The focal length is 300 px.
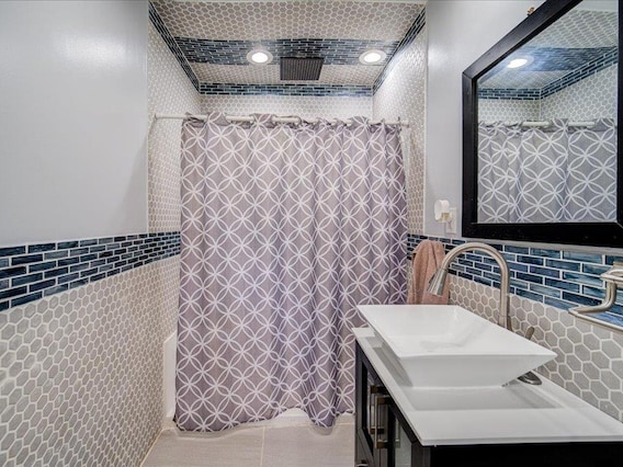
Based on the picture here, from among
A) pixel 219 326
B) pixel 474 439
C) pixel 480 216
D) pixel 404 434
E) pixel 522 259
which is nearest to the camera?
pixel 474 439

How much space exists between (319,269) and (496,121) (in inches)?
42.5

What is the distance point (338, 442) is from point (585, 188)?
5.42 feet

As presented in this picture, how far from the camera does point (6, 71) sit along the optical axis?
74cm

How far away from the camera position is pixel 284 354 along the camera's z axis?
5.81 ft

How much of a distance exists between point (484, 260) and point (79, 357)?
1.56 m

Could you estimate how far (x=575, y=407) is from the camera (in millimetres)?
765

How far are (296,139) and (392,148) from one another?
0.57m

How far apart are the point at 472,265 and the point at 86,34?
5.77ft

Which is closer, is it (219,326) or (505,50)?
(505,50)

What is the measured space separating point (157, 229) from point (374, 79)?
2.11 m

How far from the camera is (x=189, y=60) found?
223cm

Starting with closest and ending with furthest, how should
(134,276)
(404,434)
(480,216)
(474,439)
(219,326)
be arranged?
(474,439)
(404,434)
(480,216)
(134,276)
(219,326)

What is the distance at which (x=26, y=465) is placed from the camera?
32.2 inches

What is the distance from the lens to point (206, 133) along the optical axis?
166cm

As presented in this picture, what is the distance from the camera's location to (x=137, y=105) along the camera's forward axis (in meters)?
1.49

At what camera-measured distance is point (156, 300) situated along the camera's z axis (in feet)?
5.52

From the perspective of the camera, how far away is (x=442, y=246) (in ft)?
4.83

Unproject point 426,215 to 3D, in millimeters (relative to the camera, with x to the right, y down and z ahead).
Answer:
(630, -100, 1696)

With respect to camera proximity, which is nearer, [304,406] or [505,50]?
[505,50]

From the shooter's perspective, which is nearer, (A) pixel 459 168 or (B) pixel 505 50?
(B) pixel 505 50

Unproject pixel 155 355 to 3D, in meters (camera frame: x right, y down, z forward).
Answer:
(-0.90, 0.70, 1.68)

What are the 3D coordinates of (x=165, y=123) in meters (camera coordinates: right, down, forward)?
(-0.92, -0.69, 1.83)
